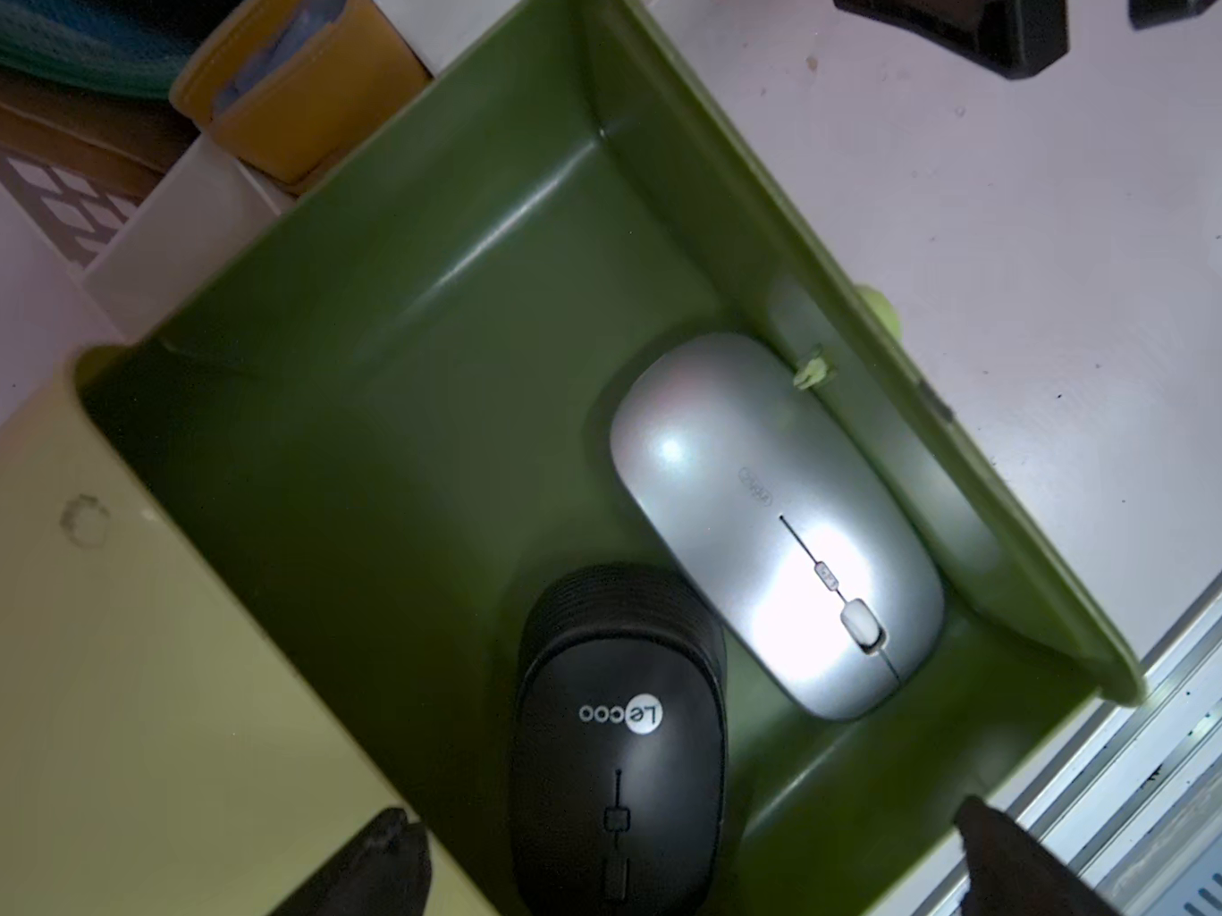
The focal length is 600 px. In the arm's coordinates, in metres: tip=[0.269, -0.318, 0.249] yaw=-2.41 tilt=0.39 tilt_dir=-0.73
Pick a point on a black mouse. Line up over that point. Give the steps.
Black mouse: pixel (619, 701)
Going straight down, the gripper lands at: (694, 694)
Gap right in the image ~ -0.019 m
Gap up in the image ~ 0.000 m
Image right, in the arm's axes = (cos(yaw), sin(yaw)) = (cos(-2.41), sin(-2.41)) = (-0.744, -0.668)
Image up, in the arm's axes = (-sin(yaw), cos(yaw)) = (0.668, -0.744)
Move = gap right * image right + gap up * image up = -0.019 * (-0.744, -0.668) + 0.000 * (0.668, -0.744) = (0.014, 0.013) m
New position = tip + move = (0.269, -0.318) + (0.014, 0.013) = (0.283, -0.305) m
Distance to move = sqrt(0.014**2 + 0.013**2) = 0.019 m
Lined up before moving (within 0.02 m)? 0.019 < 0.02, so yes
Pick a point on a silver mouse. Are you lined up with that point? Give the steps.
Silver mouse: pixel (780, 523)
Going straight down, the gripper lands at: (694, 694)
Gap right in the image ~ 0.023 m
Gap up in the image ~ 0.041 m
Image right, in the arm's axes = (cos(yaw), sin(yaw)) = (cos(-2.41), sin(-2.41)) = (-0.744, -0.668)
Image up, in the arm's axes = (-sin(yaw), cos(yaw)) = (0.668, -0.744)
Move = gap right * image right + gap up * image up = 0.023 * (-0.744, -0.668) + 0.041 * (0.668, -0.744) = (0.010, -0.046) m
New position = tip + move = (0.269, -0.318) + (0.010, -0.046) = (0.279, -0.364) m
Distance to move = sqrt(0.010**2 + (-0.046)**2) = 0.047 m
Lined up (within 0.02 m)? 0.047 >= 0.02, so no
